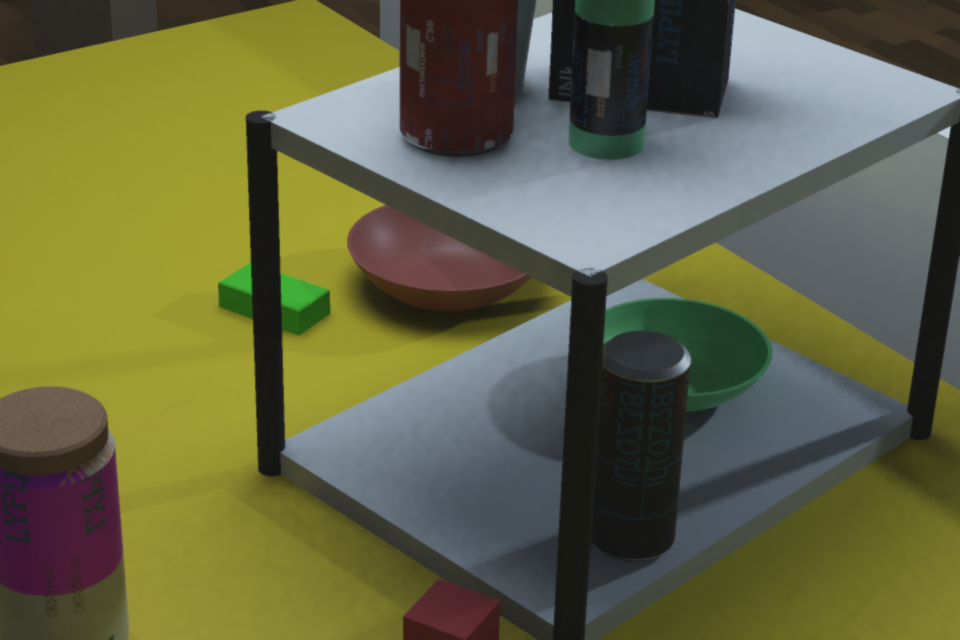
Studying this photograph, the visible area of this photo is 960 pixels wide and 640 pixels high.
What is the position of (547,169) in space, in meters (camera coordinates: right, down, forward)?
(0.038, -0.085, 1.156)

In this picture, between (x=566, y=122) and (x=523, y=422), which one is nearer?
(x=566, y=122)

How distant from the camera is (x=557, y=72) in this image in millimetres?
1228

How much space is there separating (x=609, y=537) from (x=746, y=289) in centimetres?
39.1

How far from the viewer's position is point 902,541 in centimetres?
128.1

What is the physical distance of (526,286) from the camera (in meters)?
1.552

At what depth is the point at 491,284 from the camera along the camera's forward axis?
5.067 ft

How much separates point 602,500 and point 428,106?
10.04 inches

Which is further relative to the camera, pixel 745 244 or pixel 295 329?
pixel 745 244

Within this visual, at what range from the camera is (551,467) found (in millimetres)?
1312

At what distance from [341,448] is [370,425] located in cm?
3.3

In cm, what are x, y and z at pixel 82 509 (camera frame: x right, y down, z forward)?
(-21.2, 10.1, 109.4)

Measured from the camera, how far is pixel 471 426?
1351 mm

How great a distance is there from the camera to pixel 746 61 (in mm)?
1298

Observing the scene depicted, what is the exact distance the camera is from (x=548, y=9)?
6.163 feet

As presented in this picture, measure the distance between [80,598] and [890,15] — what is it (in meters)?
3.067

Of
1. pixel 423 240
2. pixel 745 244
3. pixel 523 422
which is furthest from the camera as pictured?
pixel 745 244
